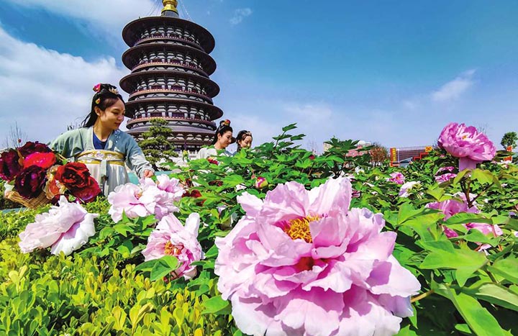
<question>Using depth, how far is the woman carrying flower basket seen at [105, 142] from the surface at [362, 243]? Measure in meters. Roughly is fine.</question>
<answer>approximately 2.5 m</answer>
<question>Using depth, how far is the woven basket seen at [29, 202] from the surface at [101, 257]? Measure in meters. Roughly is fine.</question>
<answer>approximately 0.8 m</answer>
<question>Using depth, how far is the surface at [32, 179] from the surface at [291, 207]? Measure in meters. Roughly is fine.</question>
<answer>approximately 1.6 m</answer>
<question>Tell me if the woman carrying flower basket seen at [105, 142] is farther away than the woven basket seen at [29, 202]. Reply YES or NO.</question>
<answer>YES</answer>
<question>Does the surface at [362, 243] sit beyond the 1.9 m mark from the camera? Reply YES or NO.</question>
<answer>NO</answer>
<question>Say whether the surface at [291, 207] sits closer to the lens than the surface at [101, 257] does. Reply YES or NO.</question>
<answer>YES</answer>
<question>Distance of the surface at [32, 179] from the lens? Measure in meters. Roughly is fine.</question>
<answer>approximately 1.7 m</answer>
